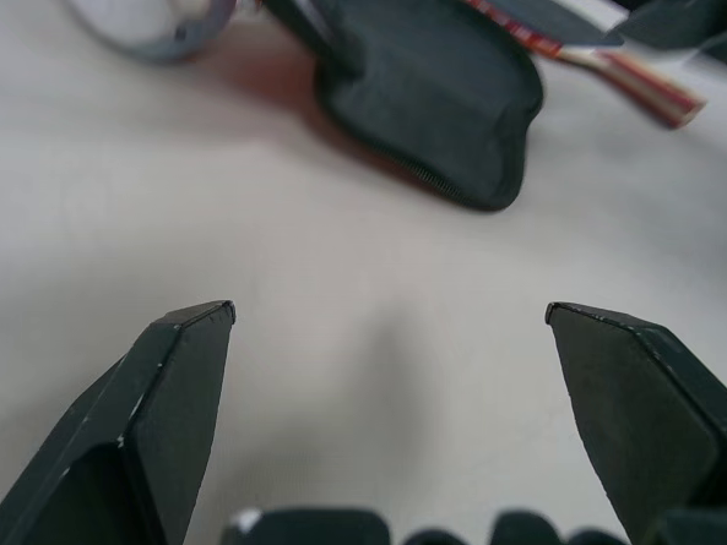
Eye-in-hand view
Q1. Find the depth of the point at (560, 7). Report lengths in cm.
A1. 44.6 cm

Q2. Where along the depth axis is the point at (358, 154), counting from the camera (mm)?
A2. 216 mm

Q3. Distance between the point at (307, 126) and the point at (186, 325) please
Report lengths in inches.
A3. 6.1 in

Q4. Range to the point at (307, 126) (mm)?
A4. 214 mm

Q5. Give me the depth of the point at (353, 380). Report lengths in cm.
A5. 14.4 cm

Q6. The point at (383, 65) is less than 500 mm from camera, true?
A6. yes

